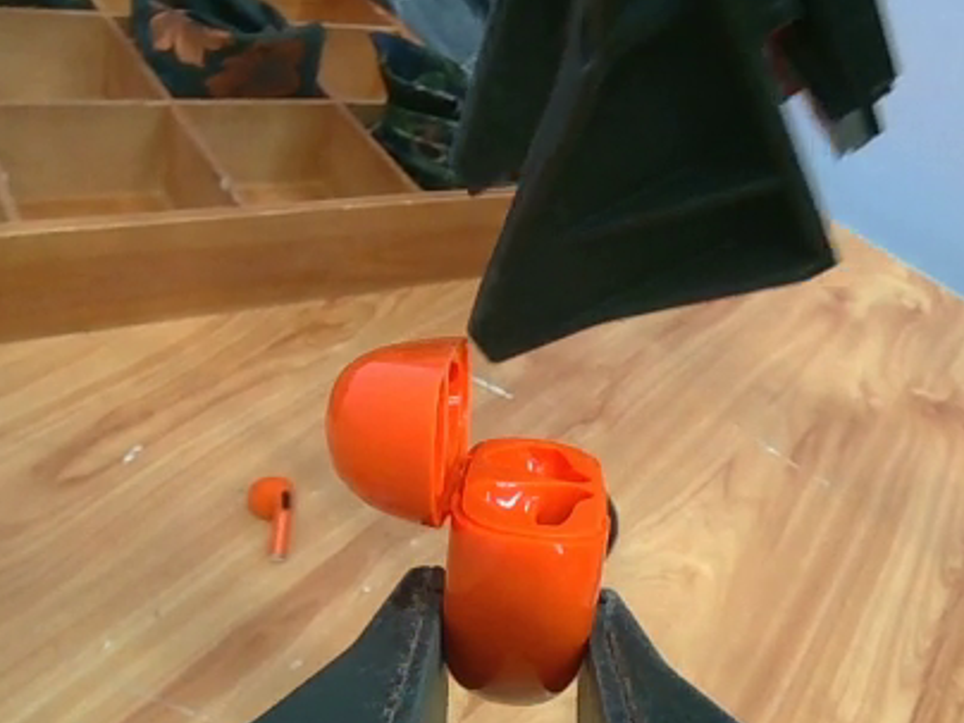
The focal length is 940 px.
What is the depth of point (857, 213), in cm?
75.2
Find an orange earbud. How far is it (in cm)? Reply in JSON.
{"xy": [270, 499], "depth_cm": 32.8}
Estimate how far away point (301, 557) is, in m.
0.326
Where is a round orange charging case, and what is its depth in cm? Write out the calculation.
Pixel: (523, 511)
Edges: (400, 346), (579, 664)
Size in pixels = sqrt((579 - 400)**2 + (664 - 346)**2) = 365 px
Real size ~ 4.7 cm
Depth = focal length * real size / size in pixels = 940 * 4.7 / 365 = 12.1 cm
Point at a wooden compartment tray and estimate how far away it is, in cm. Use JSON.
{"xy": [115, 184], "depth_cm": 42.5}
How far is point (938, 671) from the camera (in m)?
0.385
